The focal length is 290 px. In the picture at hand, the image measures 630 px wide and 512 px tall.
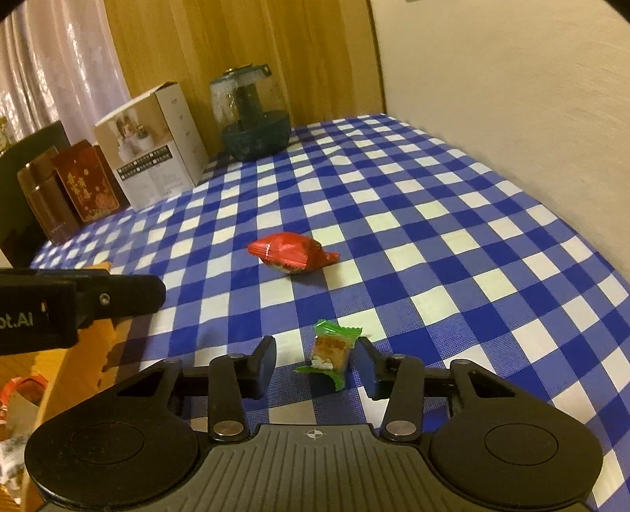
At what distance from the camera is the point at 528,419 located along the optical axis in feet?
0.165

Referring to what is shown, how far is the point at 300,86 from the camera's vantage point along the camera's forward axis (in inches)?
19.88

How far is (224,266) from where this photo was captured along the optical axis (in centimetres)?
27.6

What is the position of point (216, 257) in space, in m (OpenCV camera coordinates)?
(-0.098, -0.015, 0.289)

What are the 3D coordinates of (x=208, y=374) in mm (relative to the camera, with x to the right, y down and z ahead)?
(-32, 31, 82)

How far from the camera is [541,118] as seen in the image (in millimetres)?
203

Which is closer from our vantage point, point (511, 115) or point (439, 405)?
point (439, 405)

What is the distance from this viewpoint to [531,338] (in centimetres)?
15.2

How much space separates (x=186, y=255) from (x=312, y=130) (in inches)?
14.84

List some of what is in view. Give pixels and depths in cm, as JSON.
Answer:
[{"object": "green-wrapped snack", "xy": [330, 351], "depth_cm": 17.0}]

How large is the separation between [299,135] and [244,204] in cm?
25.1

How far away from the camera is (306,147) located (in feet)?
1.552

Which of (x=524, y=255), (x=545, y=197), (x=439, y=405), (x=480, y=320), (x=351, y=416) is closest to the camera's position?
(x=439, y=405)

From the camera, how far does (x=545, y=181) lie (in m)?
0.235

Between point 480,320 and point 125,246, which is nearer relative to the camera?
point 480,320

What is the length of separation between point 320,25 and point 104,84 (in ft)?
4.005

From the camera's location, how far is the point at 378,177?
34.5 cm

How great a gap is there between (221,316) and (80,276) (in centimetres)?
14.7
